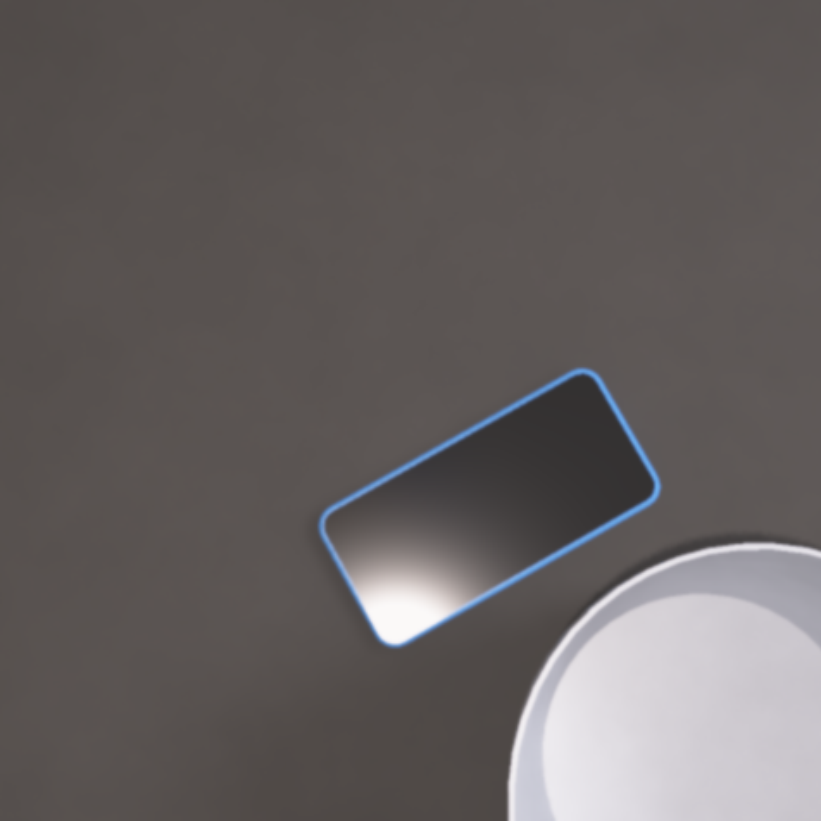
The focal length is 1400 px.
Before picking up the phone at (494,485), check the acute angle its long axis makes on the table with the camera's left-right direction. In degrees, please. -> 29 degrees.
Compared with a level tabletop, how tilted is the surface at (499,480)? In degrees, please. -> 0 degrees.
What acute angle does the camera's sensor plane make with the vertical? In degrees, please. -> 82 degrees.
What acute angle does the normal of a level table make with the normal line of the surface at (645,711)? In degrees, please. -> 0 degrees.
